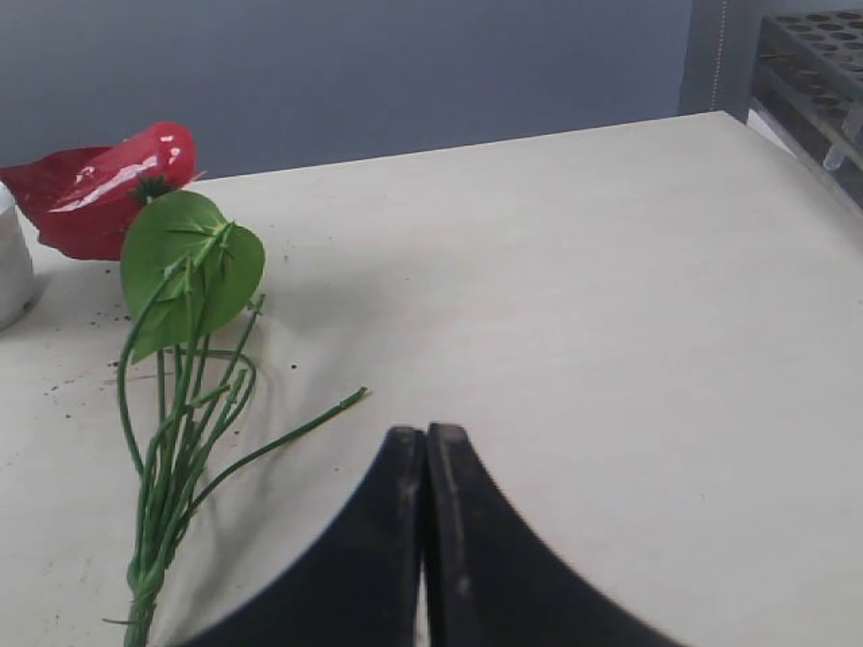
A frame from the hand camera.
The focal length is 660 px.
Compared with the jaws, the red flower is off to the left.
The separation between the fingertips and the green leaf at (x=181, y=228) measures 0.303 m.
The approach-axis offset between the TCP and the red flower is 0.335 m.
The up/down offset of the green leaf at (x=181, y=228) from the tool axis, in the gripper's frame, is 0.024 m down.
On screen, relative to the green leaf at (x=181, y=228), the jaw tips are lower.
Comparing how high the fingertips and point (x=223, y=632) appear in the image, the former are higher.
